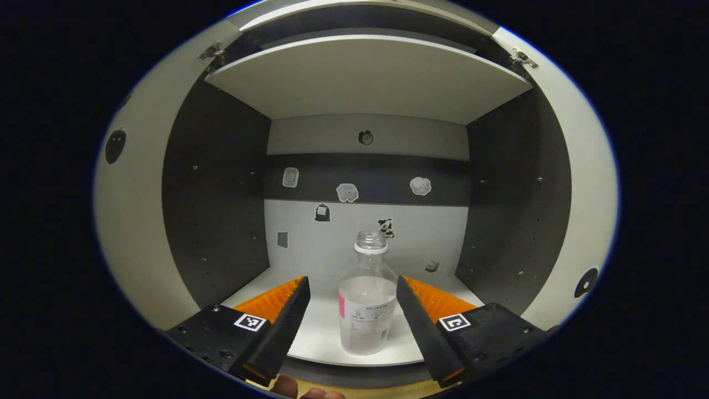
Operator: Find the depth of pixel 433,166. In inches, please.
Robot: 13.7 inches, roughly.
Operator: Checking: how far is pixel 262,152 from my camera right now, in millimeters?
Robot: Looks like 370 millimeters.
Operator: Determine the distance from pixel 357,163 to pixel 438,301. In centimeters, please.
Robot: Looks like 32.7 centimeters.
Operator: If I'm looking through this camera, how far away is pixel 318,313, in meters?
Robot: 0.245 meters, roughly.
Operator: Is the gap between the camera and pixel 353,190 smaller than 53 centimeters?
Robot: Yes.
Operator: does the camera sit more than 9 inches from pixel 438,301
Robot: No.
